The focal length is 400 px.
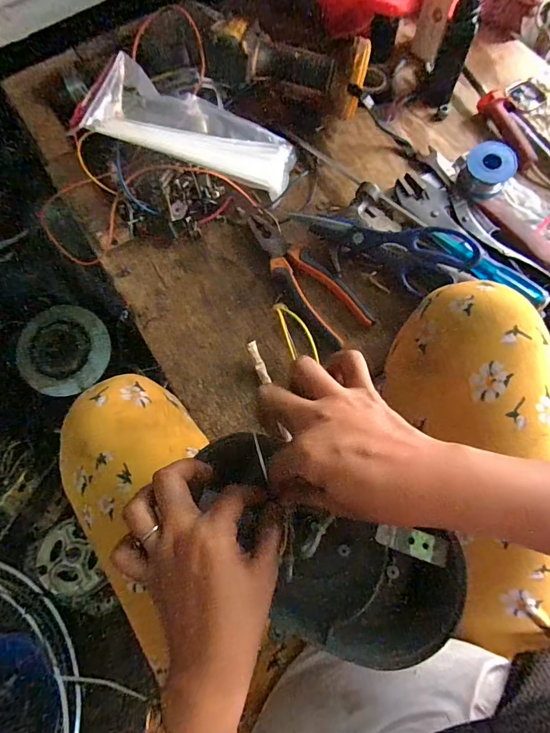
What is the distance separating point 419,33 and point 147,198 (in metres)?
0.432

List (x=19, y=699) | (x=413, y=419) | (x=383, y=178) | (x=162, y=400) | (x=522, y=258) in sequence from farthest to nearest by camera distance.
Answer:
1. (x=19, y=699)
2. (x=383, y=178)
3. (x=522, y=258)
4. (x=162, y=400)
5. (x=413, y=419)

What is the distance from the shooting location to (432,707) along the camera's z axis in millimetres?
277

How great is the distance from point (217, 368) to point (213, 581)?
0.769 feet

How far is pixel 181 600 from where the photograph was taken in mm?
253

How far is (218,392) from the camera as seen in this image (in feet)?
1.431

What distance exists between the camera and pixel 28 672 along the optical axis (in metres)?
0.585

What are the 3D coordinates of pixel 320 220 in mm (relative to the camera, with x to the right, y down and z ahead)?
(51, -164, 455)

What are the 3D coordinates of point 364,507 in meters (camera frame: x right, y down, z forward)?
(0.058, 0.091, 0.260)

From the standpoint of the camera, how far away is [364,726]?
275mm

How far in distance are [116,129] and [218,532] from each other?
1.397ft

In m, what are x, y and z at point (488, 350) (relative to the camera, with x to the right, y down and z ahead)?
(0.168, -0.013, 0.318)

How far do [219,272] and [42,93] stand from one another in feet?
1.105

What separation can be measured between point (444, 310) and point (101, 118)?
0.409 m

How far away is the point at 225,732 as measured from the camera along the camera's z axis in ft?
0.770

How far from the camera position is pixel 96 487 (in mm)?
358

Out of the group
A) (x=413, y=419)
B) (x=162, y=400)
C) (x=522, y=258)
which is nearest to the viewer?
(x=413, y=419)

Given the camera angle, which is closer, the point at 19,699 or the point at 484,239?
the point at 484,239

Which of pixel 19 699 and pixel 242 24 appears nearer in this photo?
pixel 242 24

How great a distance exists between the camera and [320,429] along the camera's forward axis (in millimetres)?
256

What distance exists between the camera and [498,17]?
55.3cm

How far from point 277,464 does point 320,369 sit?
0.073m
